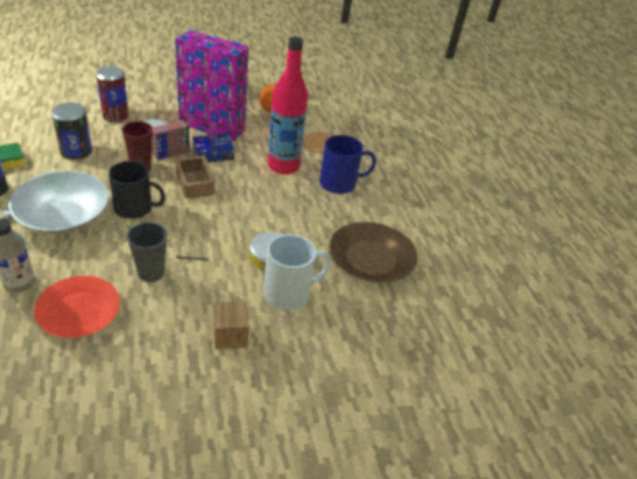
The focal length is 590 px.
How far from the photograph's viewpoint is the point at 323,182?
133.8 centimetres

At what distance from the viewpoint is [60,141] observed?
4.216 feet

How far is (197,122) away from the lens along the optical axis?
1.451 m

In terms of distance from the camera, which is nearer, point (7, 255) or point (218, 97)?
point (7, 255)

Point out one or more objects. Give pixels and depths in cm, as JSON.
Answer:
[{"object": "bottle", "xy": [288, 113], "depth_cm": 126.7}, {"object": "cup", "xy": [138, 143], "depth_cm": 125.0}, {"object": "mug", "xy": [343, 168], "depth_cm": 129.4}, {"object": "plate", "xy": [373, 251], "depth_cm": 120.5}]

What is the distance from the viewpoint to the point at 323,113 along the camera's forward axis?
1.592 m

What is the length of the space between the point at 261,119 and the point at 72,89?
0.509m

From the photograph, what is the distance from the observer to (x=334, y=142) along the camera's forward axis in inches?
52.78

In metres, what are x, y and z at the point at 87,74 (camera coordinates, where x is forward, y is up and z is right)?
(1.612, 0.455, -0.635)

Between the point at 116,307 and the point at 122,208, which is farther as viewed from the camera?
the point at 122,208

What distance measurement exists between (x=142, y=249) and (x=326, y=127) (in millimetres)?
697

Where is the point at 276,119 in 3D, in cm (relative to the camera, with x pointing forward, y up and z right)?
(128.7, 25.8, -9.3)

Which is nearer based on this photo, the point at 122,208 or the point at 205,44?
the point at 122,208

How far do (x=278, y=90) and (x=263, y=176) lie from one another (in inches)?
7.95

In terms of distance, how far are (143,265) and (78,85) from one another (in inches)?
30.43

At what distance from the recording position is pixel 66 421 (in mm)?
849

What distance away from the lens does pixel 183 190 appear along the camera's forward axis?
4.142ft

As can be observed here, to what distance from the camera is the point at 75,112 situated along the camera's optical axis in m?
1.265
